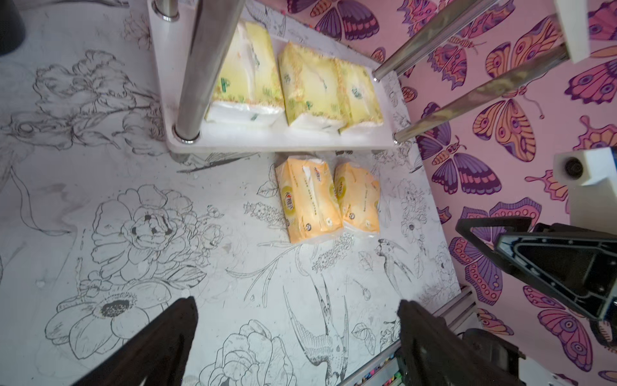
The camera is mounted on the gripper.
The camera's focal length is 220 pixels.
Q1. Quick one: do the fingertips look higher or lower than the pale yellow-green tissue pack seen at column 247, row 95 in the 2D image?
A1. lower

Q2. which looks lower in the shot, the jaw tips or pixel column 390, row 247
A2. the jaw tips

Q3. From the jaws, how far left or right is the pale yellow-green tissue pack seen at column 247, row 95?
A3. left 0.061 meters

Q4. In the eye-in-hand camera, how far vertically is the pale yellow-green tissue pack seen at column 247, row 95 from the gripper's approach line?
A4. up 0.065 meters

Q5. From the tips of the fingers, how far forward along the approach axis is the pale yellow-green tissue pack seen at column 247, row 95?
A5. 0.214 meters

